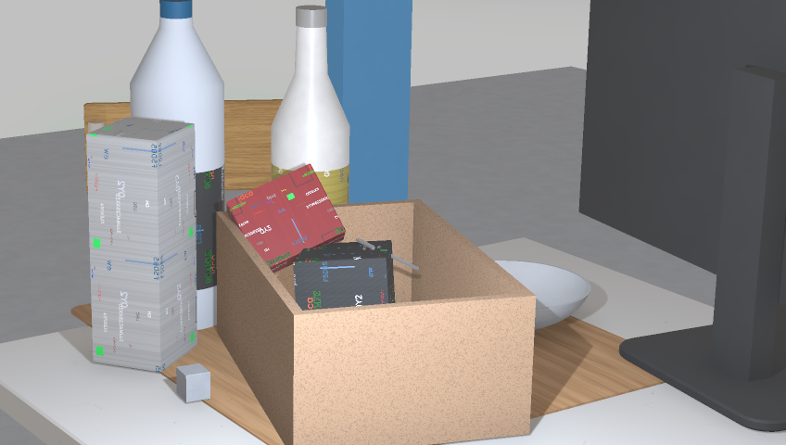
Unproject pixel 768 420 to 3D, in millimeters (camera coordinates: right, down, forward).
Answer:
(312, 164, 1378)

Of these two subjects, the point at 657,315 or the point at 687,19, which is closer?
the point at 687,19

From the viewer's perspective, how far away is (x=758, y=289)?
4.720ft

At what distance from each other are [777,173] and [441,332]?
1.087ft

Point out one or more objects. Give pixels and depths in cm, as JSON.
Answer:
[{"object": "box", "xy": [344, 275], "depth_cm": 140.7}]

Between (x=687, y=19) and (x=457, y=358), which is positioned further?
(x=687, y=19)

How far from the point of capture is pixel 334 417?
1.307 metres

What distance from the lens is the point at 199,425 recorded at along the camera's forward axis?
4.498 ft

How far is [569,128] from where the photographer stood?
659.3cm

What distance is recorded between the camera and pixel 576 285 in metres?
1.651

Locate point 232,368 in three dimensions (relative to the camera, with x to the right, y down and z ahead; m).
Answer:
(-0.145, 0.131, 1.493)

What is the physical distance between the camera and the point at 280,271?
1574 millimetres

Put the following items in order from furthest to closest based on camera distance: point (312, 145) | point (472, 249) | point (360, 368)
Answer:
point (312, 145), point (472, 249), point (360, 368)

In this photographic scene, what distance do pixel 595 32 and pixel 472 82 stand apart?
5797 millimetres

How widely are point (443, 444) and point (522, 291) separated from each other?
0.140 meters

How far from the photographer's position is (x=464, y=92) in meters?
7.237

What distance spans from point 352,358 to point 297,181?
264mm

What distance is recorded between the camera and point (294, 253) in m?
1.493
